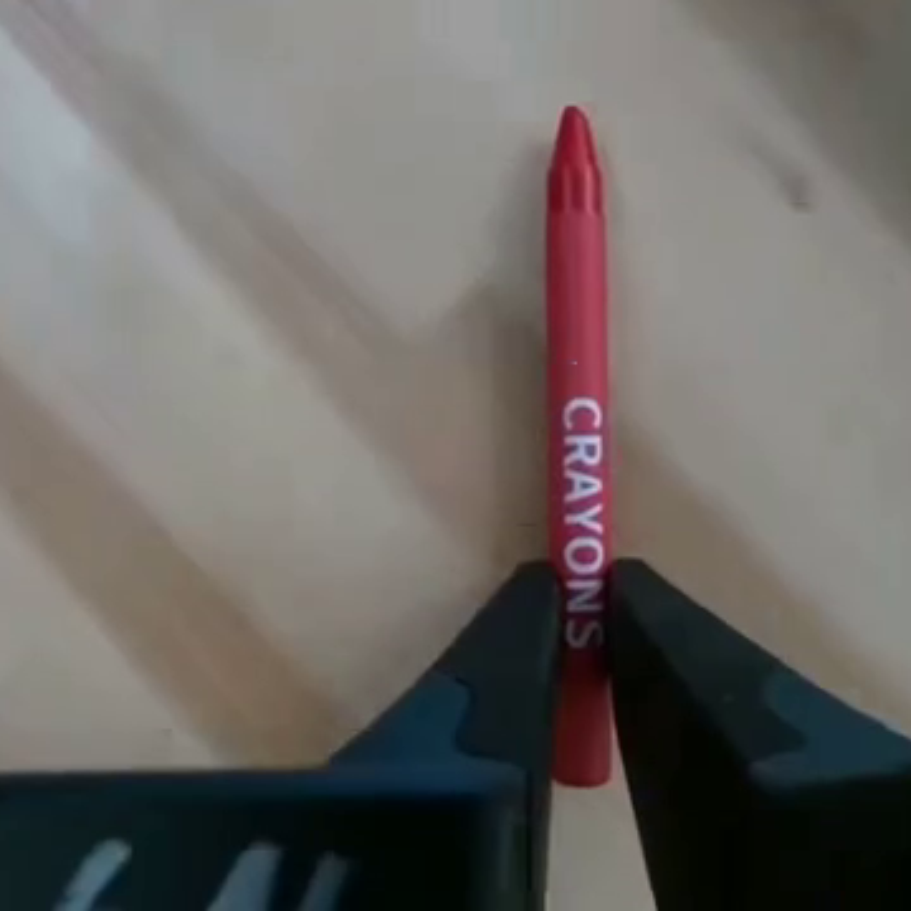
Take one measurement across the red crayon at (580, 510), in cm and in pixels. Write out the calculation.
Actual size: about 8.5 cm
Endpoints: (573, 107), (585, 785)
Size in the image = sqrt((585 - 573)^2 + (785 - 107)^2) = 678 px
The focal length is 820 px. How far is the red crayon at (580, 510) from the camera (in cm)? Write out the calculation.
Distance from the camera = focal length * actual size / size in the image = 820 * 8.5 / 678 = 10.3 cm
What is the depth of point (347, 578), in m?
0.11
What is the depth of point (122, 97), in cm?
10.9
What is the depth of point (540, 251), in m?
0.11
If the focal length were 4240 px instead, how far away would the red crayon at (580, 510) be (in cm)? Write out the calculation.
Distance from the camera = focal length * actual size / size in the image = 4240 * 8.5 / 678 = 53.2 cm
